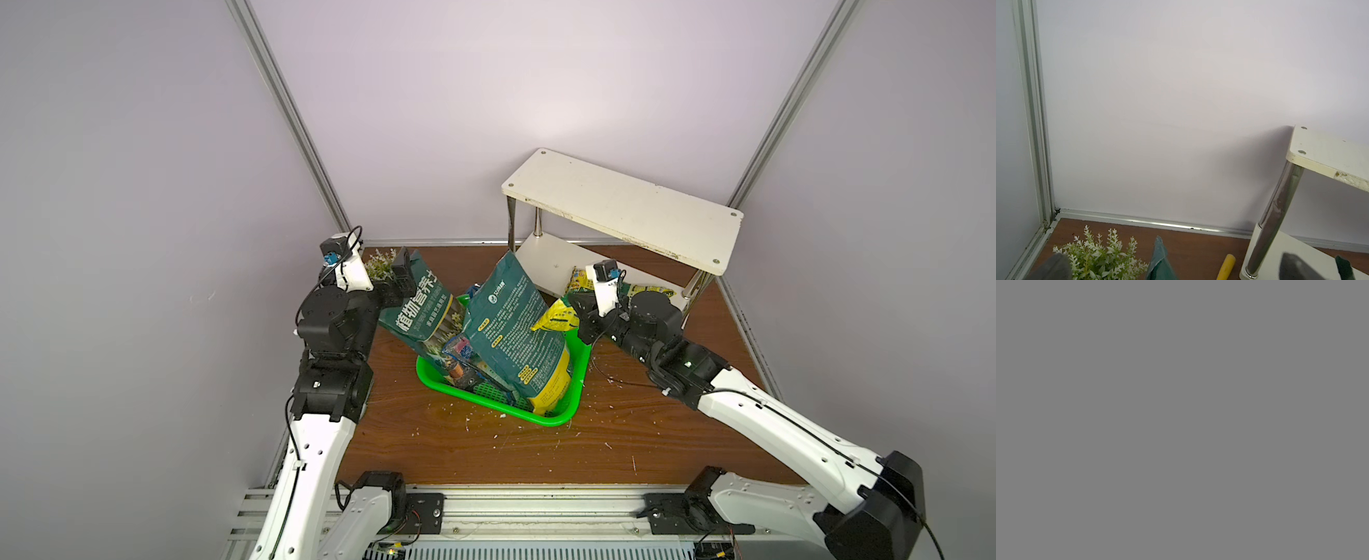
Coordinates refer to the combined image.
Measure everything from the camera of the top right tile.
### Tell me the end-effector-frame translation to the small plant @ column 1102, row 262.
0.098 meters left, 0.213 meters down, 0.136 meters forward

